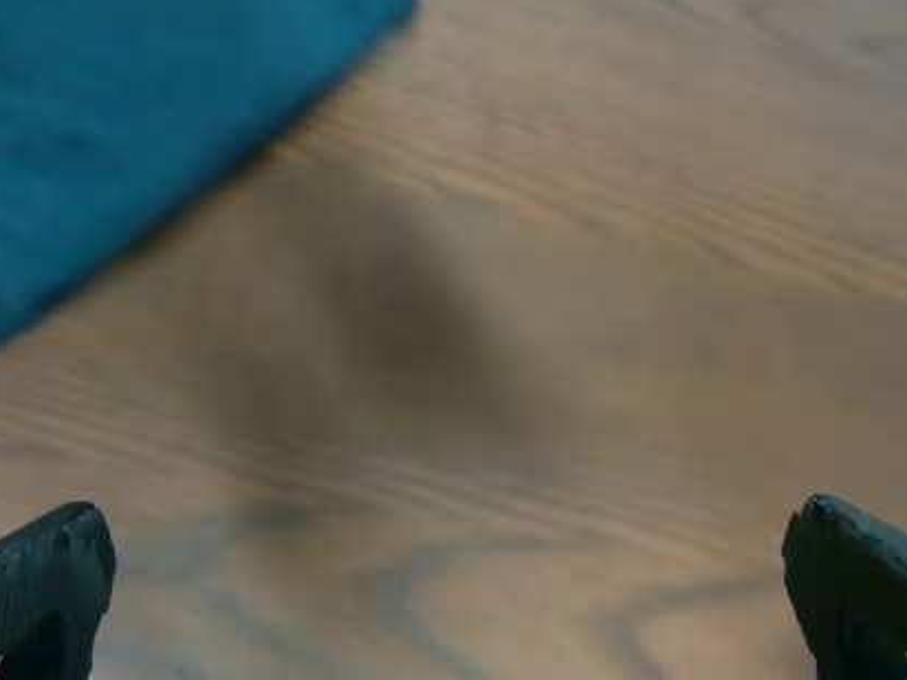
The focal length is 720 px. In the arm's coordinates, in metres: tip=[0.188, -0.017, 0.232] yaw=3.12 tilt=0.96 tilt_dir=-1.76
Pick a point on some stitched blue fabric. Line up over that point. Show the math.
Stitched blue fabric: at (34, 51)
Going straight down, the gripper lands at: (313, 622)
Gap right in the picture ≈ -0.150 m
Gap up in the picture ≈ 0.222 m
Picture right, in the arm's axes = (cos(yaw), sin(yaw)) = (cos(3.12), sin(3.12)) = (-1.000, 0.022)
Picture up, in the arm's axes = (-sin(yaw), cos(yaw)) = (-0.022, -1.000)
Move = gap right × picture right + gap up × picture up = -0.150 × (-1.000, 0.022) + 0.222 × (-0.022, -1.000) = (0.145, -0.225) m
Target = tip + move = (0.188, -0.017) + (0.145, -0.225) = (0.333, -0.242) m
Distance to move = √(0.145² + (-0.225)²) = 0.268 m
Lined up to begin with (within 0.02 m)? 0.268 ≥ 0.02, so no
